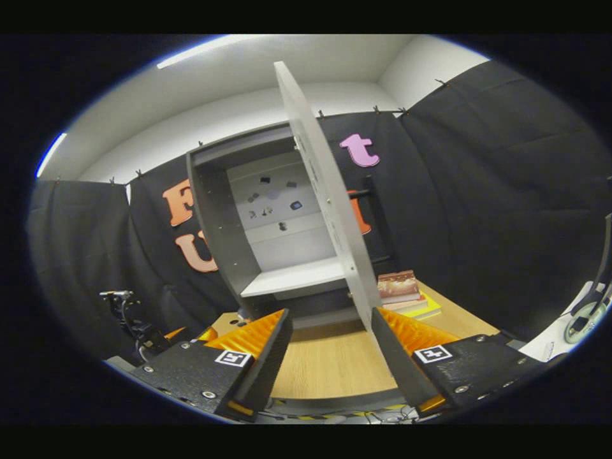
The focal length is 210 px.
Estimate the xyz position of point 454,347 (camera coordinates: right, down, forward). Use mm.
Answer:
(66, 61, 58)

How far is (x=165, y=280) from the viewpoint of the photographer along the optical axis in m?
1.13

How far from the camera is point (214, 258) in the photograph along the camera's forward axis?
63.7cm

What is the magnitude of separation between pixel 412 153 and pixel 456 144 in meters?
0.32

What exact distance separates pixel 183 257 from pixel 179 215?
1.003 ft

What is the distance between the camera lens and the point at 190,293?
1185 mm

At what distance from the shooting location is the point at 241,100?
1.42 metres

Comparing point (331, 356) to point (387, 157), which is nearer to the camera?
point (331, 356)

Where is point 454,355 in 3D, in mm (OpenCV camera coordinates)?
(62, 62, 53)

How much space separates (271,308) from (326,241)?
477 millimetres

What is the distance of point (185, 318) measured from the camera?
44.84 inches

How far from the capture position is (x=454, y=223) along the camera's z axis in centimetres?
107.0

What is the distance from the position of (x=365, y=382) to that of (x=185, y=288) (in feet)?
4.16

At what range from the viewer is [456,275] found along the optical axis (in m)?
1.11

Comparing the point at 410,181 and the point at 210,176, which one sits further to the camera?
the point at 410,181

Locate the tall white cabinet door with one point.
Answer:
(325, 191)

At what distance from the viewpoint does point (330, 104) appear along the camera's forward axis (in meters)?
1.62
